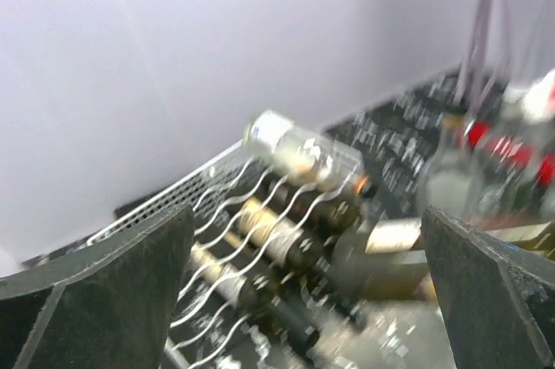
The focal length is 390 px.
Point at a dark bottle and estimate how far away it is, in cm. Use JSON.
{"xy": [380, 264], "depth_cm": 34.5}
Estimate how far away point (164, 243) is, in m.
0.121
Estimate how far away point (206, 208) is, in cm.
77.2
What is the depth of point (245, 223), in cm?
63.7
